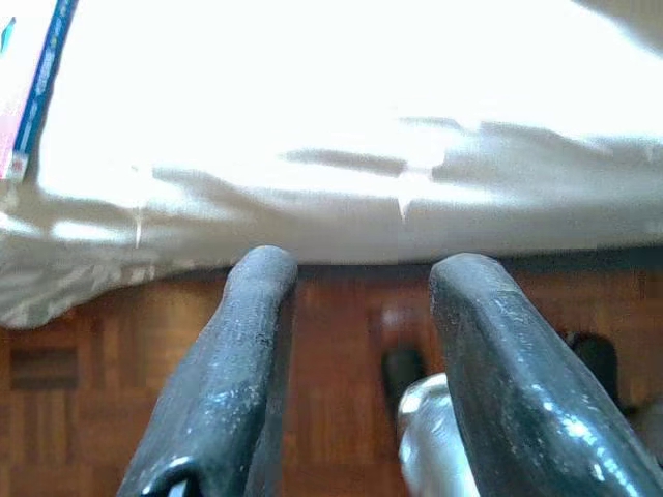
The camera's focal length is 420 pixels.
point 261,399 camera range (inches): 2.3
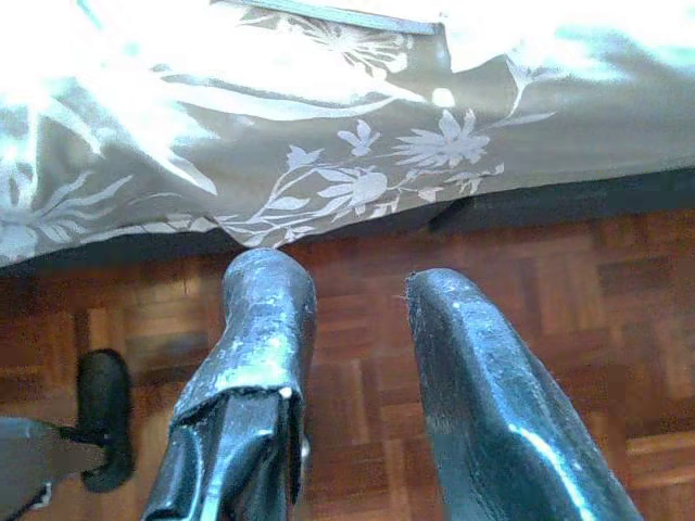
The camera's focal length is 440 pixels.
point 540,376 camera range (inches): 2.5
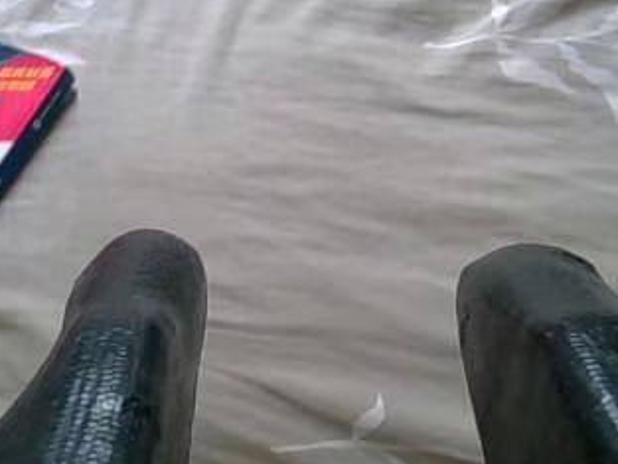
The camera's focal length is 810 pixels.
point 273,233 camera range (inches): 14.4
